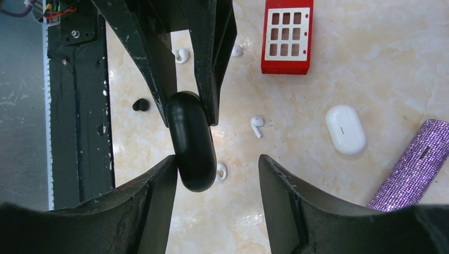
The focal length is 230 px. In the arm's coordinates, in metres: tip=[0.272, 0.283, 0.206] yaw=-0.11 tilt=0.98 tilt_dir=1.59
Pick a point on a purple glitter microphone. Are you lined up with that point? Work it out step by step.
Purple glitter microphone: at (403, 189)
Spot straight below the gripper: (218, 160)
Error right in the image ≈ 0.187 m
Error up in the image ≈ -0.037 m
Image right, in the arm's axes = (cos(yaw), sin(yaw)) = (cos(-0.11), sin(-0.11)) = (0.994, -0.110)
Image up, in the arm's axes = (-sin(yaw), cos(yaw)) = (0.110, 0.994)
Move = error right · image right + error up · image up = 0.187 · (0.994, -0.110) + (-0.037) · (0.110, 0.994) = (0.182, -0.057) m
Target = tip + move = (0.272, 0.283) + (0.182, -0.057) = (0.454, 0.226) m
Length of the move = √(0.182² + (-0.057)²) = 0.191 m
Lined up (within 0.02 m)? 0.191 ≥ 0.02, so no
